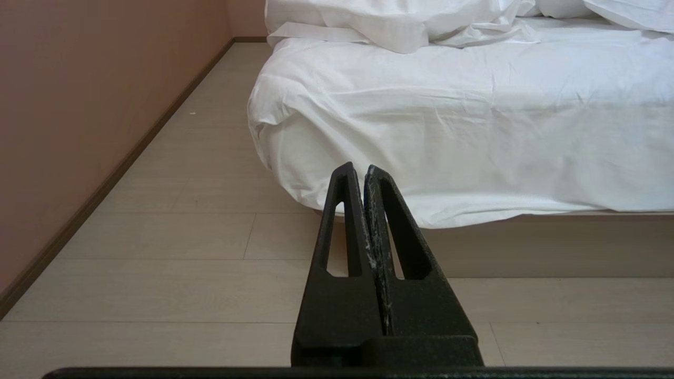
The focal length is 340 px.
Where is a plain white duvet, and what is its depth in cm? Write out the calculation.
Location: (511, 129)
Endpoints: (459, 49), (472, 223)
Size in the image = sqrt((472 - 459)**2 + (223 - 49)**2) = 174 px
Actual size ~ 32.5 cm
Distance from the camera = focal length * actual size / size in the image = 340 * 32.5 / 174 = 63.5 cm
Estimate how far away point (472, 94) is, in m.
0.56
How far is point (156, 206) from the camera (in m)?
1.18
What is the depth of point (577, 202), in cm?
64.4
